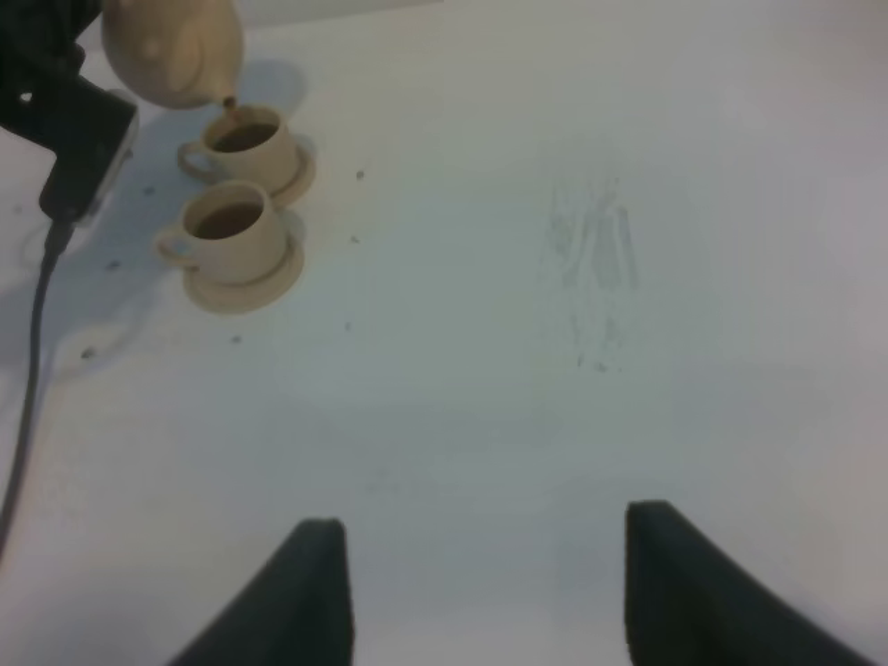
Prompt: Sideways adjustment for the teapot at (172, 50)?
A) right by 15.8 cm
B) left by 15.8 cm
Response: B)

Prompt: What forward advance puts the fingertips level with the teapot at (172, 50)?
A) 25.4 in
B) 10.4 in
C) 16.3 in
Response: C)

